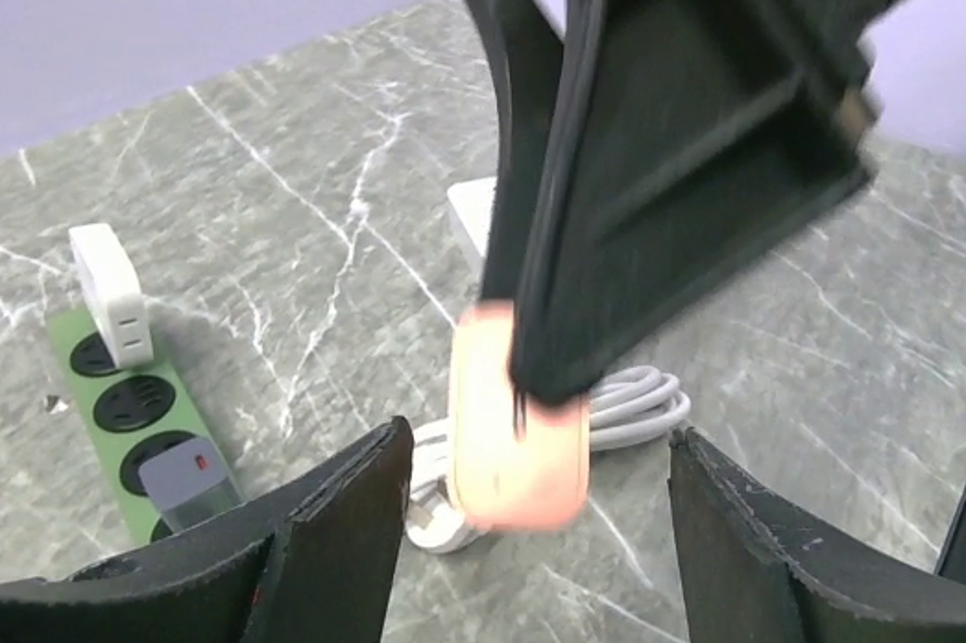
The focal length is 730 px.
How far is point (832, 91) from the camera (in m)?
0.134
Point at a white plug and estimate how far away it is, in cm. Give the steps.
Pixel: (113, 296)
Endpoints: (95, 224), (130, 366)
Apparent size = sqrt((130 - 95)^2 + (366 - 224)^2) = 146 px
Physical size ≈ 7.1 cm
Depth = focal length * physical size / apparent size = 730 * 7.1 / 146 = 35.5 cm
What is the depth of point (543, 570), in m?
0.327
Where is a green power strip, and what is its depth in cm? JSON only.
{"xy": [124, 446], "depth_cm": 33.3}
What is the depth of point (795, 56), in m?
0.133
